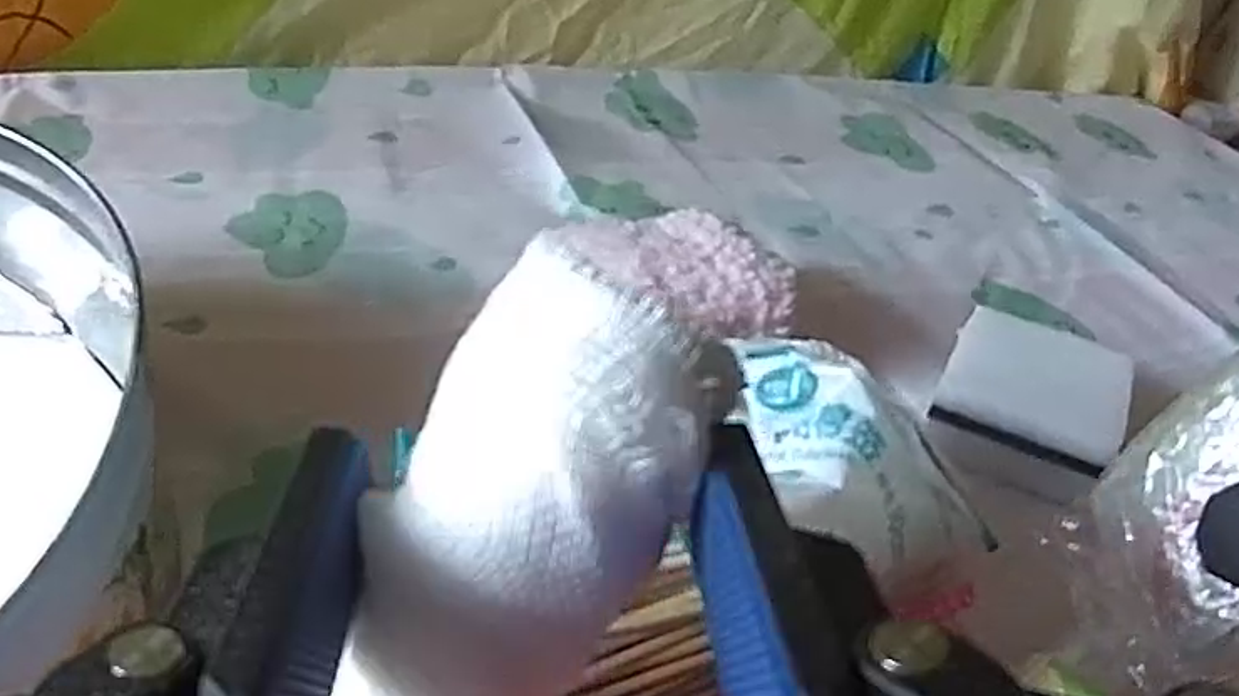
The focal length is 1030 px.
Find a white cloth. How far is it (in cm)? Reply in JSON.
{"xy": [560, 445], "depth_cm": 11.2}
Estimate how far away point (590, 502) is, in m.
0.11
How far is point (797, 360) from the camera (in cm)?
19.7
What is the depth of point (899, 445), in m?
0.18
